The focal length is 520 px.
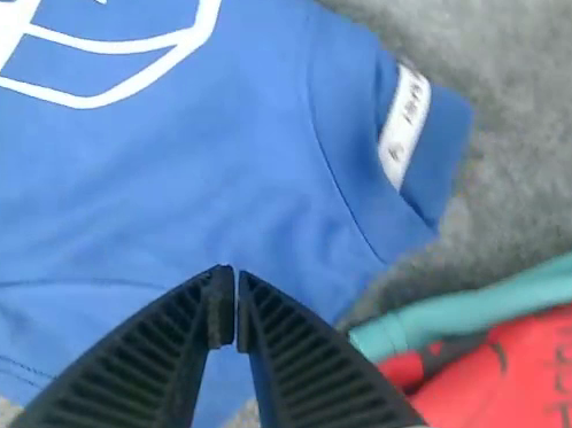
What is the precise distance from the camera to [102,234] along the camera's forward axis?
0.19m

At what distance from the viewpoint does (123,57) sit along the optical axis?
16.8 cm

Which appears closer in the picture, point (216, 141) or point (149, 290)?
point (216, 141)

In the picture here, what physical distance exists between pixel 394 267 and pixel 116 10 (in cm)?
14.2

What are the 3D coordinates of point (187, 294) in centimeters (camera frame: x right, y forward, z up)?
(-2.3, 12.1, -1.9)

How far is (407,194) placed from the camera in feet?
0.57

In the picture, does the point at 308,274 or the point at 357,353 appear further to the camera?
the point at 308,274

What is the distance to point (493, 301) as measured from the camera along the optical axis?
0.626 feet

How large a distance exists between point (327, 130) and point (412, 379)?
0.09 metres

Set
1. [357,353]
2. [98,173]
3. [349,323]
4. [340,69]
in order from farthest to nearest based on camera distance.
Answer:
[349,323], [98,173], [340,69], [357,353]

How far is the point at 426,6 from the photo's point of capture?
176mm

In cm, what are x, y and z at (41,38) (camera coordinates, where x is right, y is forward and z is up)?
(-8.0, 16.6, 5.7)

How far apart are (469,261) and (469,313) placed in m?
0.03

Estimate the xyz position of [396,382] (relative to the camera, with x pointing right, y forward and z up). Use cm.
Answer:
(3.8, 18.1, -5.8)

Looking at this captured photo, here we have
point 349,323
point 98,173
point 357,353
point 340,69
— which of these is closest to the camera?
point 357,353

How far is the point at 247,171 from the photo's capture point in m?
0.18

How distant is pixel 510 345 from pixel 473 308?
1.7cm

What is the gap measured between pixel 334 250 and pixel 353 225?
1.3 centimetres

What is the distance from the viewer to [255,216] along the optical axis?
0.626 ft

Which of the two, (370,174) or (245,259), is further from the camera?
(245,259)

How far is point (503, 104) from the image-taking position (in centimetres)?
19.1

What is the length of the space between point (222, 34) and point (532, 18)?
107mm

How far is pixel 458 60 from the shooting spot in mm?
184
